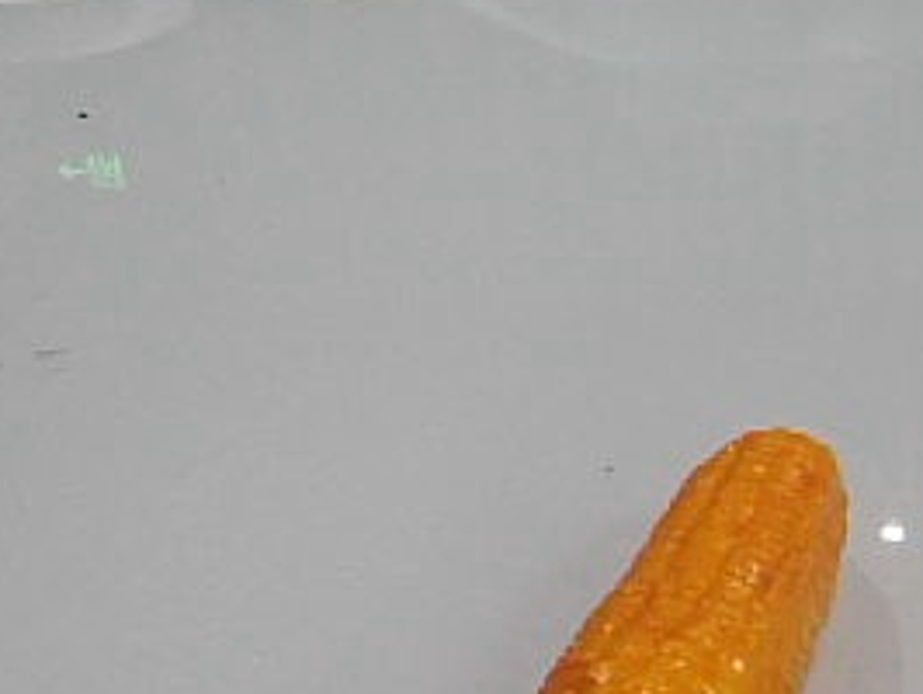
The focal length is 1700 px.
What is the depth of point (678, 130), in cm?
65.7
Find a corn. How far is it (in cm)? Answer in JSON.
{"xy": [692, 657], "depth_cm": 31.9}
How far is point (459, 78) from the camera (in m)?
0.73
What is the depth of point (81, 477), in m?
0.48
